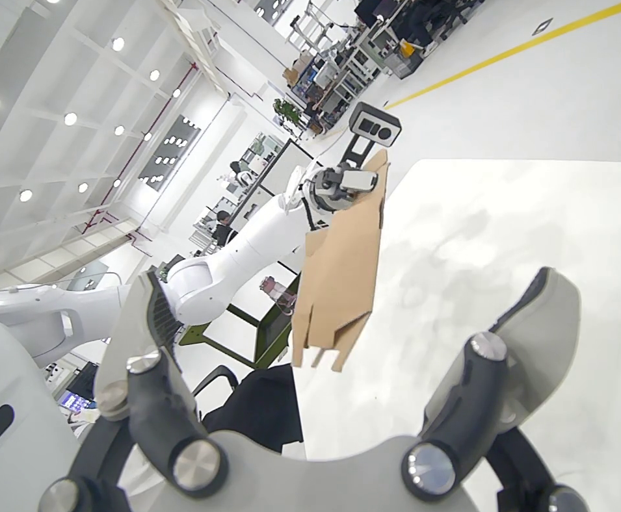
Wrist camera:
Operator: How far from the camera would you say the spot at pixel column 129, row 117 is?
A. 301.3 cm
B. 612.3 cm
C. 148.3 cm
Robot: B.
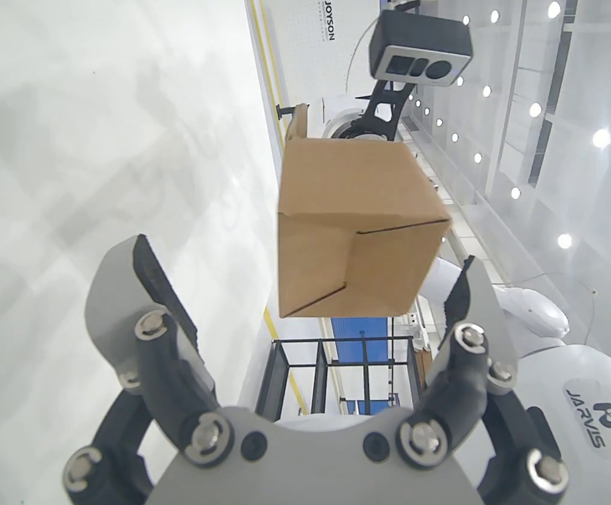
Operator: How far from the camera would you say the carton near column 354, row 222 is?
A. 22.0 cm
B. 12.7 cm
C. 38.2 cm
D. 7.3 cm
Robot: B.
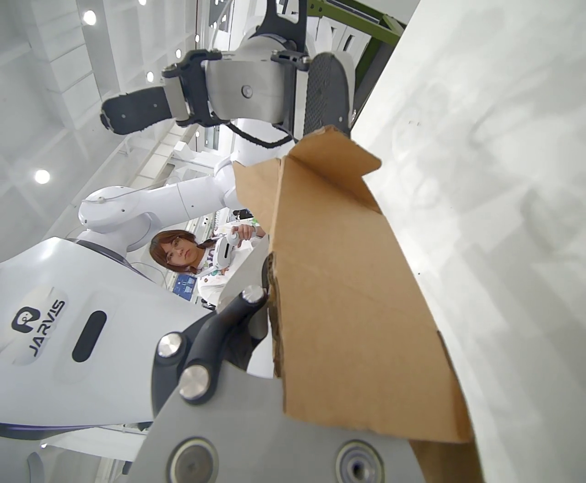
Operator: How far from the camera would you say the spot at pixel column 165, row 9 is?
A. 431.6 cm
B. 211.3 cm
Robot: A.
